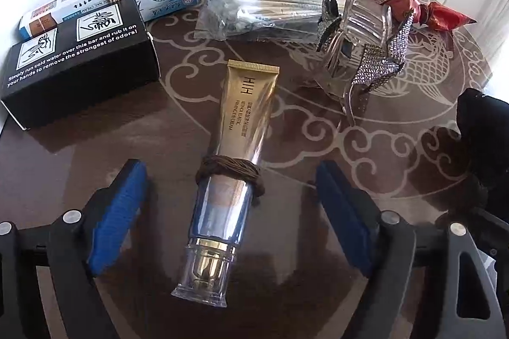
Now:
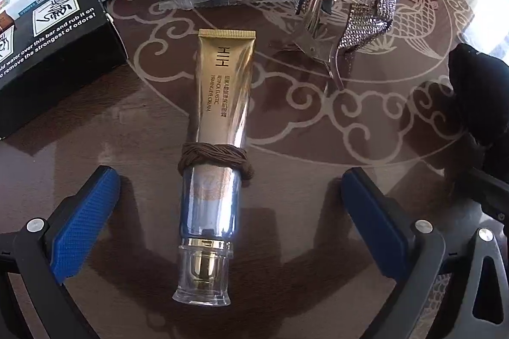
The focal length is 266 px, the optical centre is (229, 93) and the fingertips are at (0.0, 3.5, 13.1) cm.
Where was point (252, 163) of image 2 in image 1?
[264, 181]
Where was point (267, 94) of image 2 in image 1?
[286, 127]
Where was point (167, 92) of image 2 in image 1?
[193, 112]
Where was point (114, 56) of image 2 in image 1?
[148, 72]
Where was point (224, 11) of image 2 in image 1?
[253, 46]
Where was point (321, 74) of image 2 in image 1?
[336, 111]
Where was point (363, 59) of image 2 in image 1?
[377, 101]
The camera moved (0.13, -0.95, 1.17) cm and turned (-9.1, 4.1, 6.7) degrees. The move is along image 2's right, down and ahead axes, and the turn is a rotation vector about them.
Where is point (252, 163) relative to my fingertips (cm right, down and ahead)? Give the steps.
Match in image 1: (264, 181)
Lens distortion: too large to triangulate
Estimated depth: about 11.9 cm
Right of the camera = (x - centre x) * depth / focal length = (252 - 229) * 11.9 / 266 = 1.0 cm
Down from the camera = (y - centre y) * depth / focal length = (163 - 93) * 11.9 / 266 = 3.1 cm
Offset = (right, down, depth) - fingertips = (1.0, 3.1, 11.9) - (0.0, 3.5, 13.1) = (1.0, -0.4, -1.2) cm
Between the fingers? yes
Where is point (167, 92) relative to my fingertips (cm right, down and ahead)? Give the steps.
Match in image 1: (193, 112)
Lens distortion: small
With the camera's turn undone = (193, 112) rotated by (9.1, -4.1, -6.7) degrees = (173, 75)
Parallax in y = 75 - 92 = -17 px
Pixels from centre = 75 - 93 = -18 px
Depth = (focal length * move down - pixels from centre * move ahead) / parallax = (266 * (-0.95) - (-18) * 1.17) / (-17) = (-252.7 - (-21.06)) / (-17) = -231.64 / (-17) = 13.6 cm
Right of the camera = (x - centre x) * depth / focal length = (167 - 229) * 13.6 / 266 = -3.2 cm
Down from the camera = (y - centre y) * depth / focal length = (92 - 93) * 13.6 / 266 = -0.1 cm
Offset = (right, down, depth) - fingertips = (-3.2, -0.1, 13.6) - (0.0, 3.5, 13.1) = (-3.2, -3.6, 0.5) cm
Between the fingers? no
